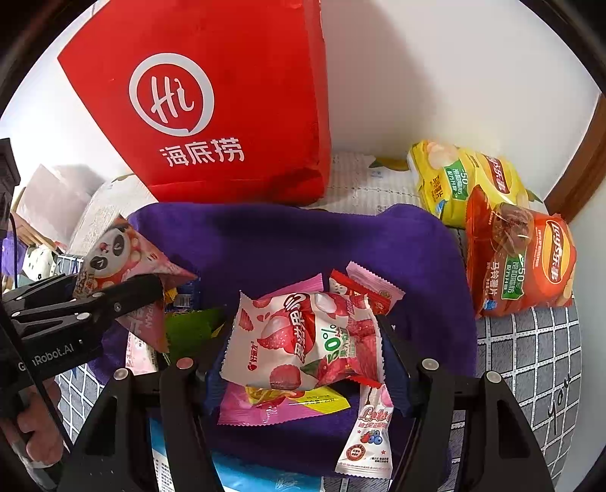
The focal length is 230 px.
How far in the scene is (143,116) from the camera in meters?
0.138

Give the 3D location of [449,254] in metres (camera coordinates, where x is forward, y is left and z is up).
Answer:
(0.168, -0.117, 0.003)

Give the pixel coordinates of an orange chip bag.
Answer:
(523, 257)

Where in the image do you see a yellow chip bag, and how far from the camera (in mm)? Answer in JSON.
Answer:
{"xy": [462, 181], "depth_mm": 189}

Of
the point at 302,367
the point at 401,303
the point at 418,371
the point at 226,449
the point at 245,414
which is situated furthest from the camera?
the point at 401,303

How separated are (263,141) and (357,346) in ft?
0.529

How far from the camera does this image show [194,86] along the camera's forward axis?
0.387ft

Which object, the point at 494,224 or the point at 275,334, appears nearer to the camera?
the point at 275,334

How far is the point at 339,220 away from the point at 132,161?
0.239m

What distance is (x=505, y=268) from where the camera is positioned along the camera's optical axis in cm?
15.0

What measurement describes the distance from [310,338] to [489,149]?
36.1 centimetres

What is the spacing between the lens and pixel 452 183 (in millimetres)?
189

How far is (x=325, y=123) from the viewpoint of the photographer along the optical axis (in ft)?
0.662

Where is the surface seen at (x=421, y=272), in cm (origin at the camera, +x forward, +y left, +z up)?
(17.8, -9.5, -1.2)

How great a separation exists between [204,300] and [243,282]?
0.141 ft

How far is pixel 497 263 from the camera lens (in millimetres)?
151

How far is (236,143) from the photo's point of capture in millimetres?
169

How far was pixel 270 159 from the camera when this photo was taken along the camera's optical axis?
18.6 centimetres

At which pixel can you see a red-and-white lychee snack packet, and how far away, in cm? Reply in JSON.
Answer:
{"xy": [307, 340], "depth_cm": 10.2}

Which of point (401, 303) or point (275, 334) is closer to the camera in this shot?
point (275, 334)
